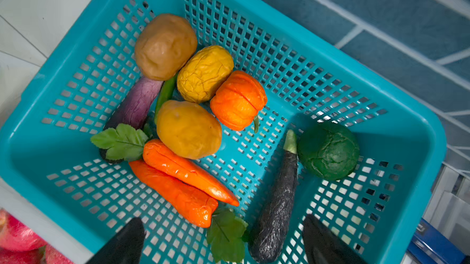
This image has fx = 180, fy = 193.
**If the image were cropped to keep only x < width / 2, would the part of the teal basket located at (x=319, y=86) be cut out?
(1) yes
(2) no**
(1) yes

**If the gripper shifted slightly left, as seen from its camera, would its distance to the brown potato located at (x=165, y=46) become larger or smaller?
(1) smaller
(2) larger**
(1) smaller

**Should a hand pushing the brown potato located at (x=165, y=46) toward the gripper rest on its right side, camera's view?
(1) yes
(2) no**
(2) no

**For someone facing the lens head-on, which arm, right or left, could reach the ridged orange toy vegetable located at (x=160, y=158) without crossing their body?
(1) right
(2) left**
(1) right

